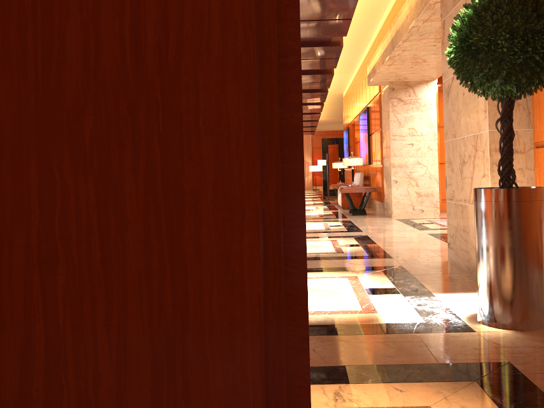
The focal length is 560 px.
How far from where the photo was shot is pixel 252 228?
0.57 meters

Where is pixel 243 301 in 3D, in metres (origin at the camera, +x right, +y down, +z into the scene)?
(-0.03, 0.10, 0.57)

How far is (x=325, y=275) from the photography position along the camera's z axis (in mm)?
5016

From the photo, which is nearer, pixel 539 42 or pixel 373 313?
pixel 539 42

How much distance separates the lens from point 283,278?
607 mm

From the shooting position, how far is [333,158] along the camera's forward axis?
35.7 meters

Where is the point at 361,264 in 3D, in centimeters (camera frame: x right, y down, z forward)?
(89, 59, 558)

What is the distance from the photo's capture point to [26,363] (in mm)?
587

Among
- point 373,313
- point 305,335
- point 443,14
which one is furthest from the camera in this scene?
point 443,14

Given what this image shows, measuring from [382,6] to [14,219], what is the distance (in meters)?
11.2

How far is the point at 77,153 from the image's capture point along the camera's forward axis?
574mm

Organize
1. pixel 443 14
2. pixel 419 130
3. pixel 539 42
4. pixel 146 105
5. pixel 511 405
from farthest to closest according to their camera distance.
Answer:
pixel 419 130, pixel 443 14, pixel 539 42, pixel 511 405, pixel 146 105

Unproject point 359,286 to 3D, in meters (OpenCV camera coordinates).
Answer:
(0.70, 0.65, 4.49)

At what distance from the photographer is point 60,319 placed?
584 millimetres

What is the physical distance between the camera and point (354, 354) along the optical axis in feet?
9.26

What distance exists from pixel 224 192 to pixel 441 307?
341cm

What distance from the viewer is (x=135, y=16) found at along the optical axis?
0.56m

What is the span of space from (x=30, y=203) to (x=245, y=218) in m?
0.22

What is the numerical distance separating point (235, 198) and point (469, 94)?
4.55 m

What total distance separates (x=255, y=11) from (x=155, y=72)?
0.12m

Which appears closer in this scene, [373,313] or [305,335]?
[305,335]

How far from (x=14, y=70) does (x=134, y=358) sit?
0.31 meters
